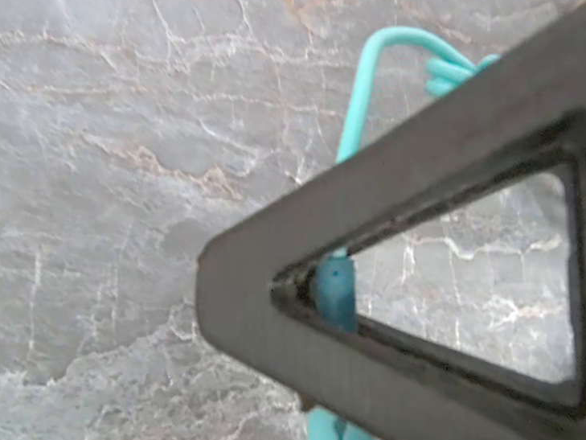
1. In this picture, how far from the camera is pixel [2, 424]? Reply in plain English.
Close to 154 millimeters.
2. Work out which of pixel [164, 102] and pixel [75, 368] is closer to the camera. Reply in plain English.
Should be pixel [75, 368].
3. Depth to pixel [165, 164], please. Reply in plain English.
Roughly 180 millimeters from the viewpoint.
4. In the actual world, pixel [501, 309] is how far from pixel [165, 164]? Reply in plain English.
125 millimeters
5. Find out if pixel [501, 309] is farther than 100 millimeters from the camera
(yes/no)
Yes
